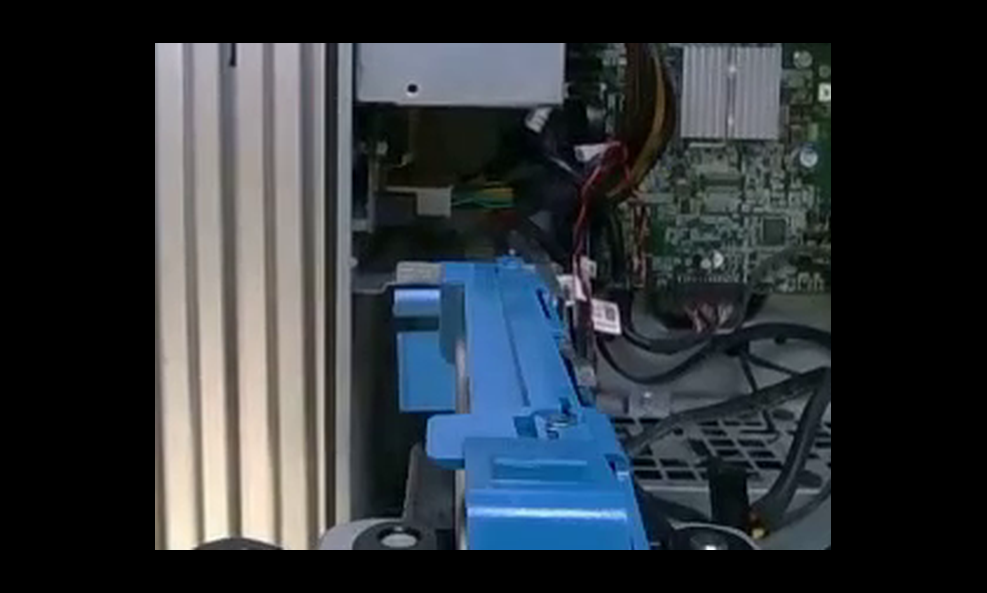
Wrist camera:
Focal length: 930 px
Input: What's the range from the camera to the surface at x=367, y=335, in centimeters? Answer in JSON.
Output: {"result_cm": 30.4}
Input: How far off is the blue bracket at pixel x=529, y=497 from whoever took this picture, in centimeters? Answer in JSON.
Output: {"result_cm": 11.6}
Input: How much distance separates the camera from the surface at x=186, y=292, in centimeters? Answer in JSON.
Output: {"result_cm": 46.2}
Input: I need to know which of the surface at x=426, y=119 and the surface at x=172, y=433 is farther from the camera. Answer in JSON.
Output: {"result": "surface at x=172, y=433"}
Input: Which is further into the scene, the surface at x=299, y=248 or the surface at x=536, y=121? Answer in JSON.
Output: {"result": "surface at x=299, y=248"}
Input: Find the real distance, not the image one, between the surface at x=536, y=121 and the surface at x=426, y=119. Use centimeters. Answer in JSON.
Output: {"result_cm": 5.6}
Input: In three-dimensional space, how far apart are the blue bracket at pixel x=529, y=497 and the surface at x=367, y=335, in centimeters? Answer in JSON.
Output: {"result_cm": 19.4}
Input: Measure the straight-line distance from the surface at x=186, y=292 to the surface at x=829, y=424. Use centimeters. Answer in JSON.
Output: {"result_cm": 31.8}
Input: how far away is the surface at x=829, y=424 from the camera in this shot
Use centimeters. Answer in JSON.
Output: {"result_cm": 45.3}
